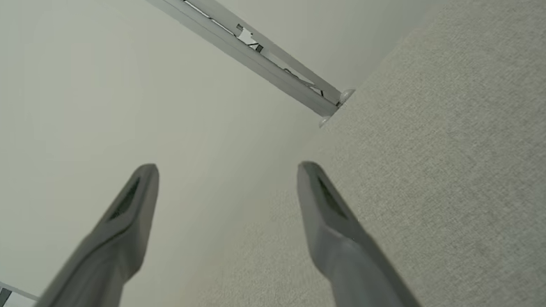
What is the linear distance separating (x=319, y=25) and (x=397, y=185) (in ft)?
1.462

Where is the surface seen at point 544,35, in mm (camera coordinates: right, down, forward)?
(178, -78, 241)

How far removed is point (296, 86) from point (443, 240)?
0.506 metres

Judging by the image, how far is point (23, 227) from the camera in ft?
2.644

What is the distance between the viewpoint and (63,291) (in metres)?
0.063

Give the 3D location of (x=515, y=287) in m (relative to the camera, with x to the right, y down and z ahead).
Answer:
(0.113, 0.063, 0.184)

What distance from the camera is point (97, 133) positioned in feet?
2.279

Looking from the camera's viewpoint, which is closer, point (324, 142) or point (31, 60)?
point (324, 142)

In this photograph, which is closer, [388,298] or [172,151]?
[388,298]

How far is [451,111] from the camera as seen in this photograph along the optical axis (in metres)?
0.274

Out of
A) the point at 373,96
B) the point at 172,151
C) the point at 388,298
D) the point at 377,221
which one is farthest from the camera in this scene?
the point at 172,151

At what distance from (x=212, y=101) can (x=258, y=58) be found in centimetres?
12.9

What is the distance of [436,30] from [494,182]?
20.0cm

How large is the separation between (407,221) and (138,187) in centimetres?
20.7

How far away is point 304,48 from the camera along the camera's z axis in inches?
26.08

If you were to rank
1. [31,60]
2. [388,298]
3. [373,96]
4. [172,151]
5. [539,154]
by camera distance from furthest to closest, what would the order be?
[172,151] > [31,60] > [373,96] > [539,154] > [388,298]

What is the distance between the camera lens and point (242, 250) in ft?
1.489

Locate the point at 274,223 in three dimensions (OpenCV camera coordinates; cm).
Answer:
(-0.1, 8.1, 41.4)

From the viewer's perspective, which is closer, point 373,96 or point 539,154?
point 539,154

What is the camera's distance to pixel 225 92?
68.3cm

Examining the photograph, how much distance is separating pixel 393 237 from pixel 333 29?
486 mm

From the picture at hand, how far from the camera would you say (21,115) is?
64.5 centimetres

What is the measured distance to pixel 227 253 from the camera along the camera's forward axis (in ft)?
1.622
